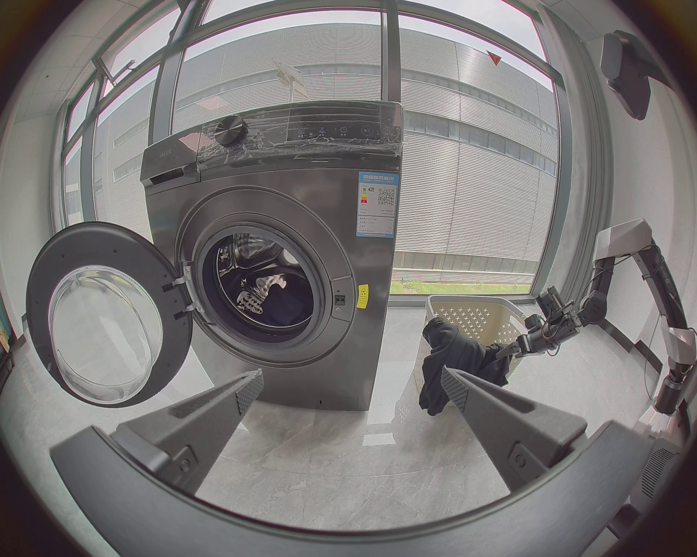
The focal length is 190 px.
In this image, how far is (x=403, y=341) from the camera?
931mm

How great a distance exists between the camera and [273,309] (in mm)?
571

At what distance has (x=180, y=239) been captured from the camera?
0.343 metres

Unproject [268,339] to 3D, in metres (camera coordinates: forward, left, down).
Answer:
(0.470, 0.213, 0.165)

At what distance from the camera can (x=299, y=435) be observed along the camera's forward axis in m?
0.491

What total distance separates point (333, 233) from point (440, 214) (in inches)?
39.36

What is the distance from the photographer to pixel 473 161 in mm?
923

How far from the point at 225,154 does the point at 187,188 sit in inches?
4.71

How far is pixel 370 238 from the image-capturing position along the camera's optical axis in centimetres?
33.0

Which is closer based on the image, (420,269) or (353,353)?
(353,353)

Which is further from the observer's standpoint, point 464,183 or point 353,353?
point 464,183

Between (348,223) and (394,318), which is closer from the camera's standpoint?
(348,223)

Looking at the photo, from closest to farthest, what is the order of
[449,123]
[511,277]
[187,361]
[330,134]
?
[330,134], [187,361], [449,123], [511,277]

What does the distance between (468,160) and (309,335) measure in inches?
50.93

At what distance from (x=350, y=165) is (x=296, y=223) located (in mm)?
138

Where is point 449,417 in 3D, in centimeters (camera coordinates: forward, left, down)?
(53.3, -36.5, 50.4)

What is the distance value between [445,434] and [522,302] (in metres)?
1.422

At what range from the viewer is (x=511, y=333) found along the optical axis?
57.0 centimetres

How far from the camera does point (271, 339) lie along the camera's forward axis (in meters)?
0.470

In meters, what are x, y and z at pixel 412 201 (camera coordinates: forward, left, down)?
(1.038, -0.378, -0.457)

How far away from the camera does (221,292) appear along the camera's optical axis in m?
0.471

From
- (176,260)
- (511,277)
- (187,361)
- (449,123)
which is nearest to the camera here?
(176,260)

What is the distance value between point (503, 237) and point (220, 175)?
1.599m
